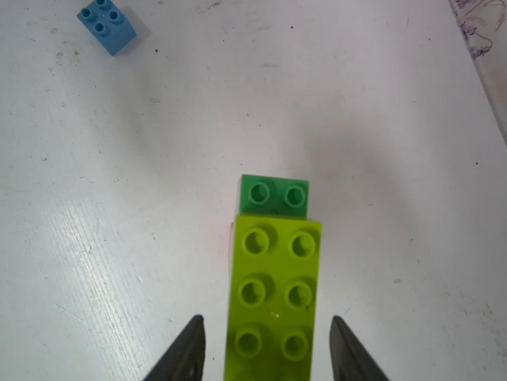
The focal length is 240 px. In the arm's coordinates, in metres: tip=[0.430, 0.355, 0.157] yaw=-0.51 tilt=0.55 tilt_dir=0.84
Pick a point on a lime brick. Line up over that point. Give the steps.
Lime brick: pixel (273, 300)
Spot straight below the gripper: (264, 331)
Error right in the image ≈ 0.001 m
Error up in the image ≈ 0.014 m
Image right, in the arm's axes = (cos(yaw), sin(yaw)) = (cos(-0.51), sin(-0.51)) = (0.873, -0.488)
Image up, in the arm's axes = (-sin(yaw), cos(yaw)) = (0.488, 0.873)
Move = error right × image right + error up × image up = 0.001 × (0.873, -0.488) + 0.014 × (0.488, 0.873) = (0.008, 0.012) m
Target = tip + move = (0.430, 0.355) + (0.008, 0.012) = (0.438, 0.367) m
Length of the move = √(0.008² + 0.012²) = 0.014 m
Lined up before moving (within 0.02 m)? 0.014 < 0.02, so yes
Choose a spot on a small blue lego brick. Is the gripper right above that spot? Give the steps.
Small blue lego brick: pixel (106, 24)
Spot straight below the gripper: (264, 331)
Error right in the image ≈ -0.128 m
Error up in the image ≈ 0.199 m
Image right, in the arm's axes = (cos(yaw), sin(yaw)) = (cos(-0.51), sin(-0.51)) = (0.873, -0.488)
Image up, in the arm's axes = (-sin(yaw), cos(yaw)) = (0.488, 0.873)
Move = error right × image right + error up × image up = -0.128 × (0.873, -0.488) + 0.199 × (0.488, 0.873) = (-0.015, 0.236) m
Target = tip + move = (0.430, 0.355) + (-0.015, 0.236) = (0.415, 0.591) m
Length of the move = √((-0.015)² + 0.236²) = 0.236 m
Lined up (within 0.02 m)? 0.236 ≥ 0.02, so no
